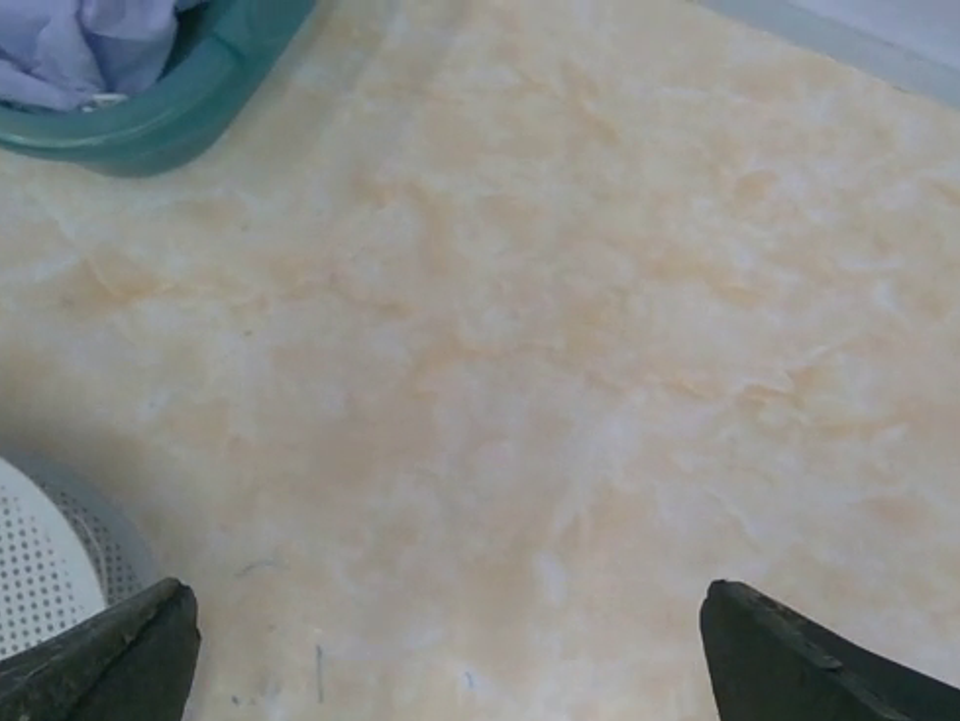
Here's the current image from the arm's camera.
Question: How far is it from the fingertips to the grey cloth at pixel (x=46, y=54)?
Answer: 13.8in

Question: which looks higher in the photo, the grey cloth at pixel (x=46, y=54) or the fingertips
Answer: the grey cloth at pixel (x=46, y=54)

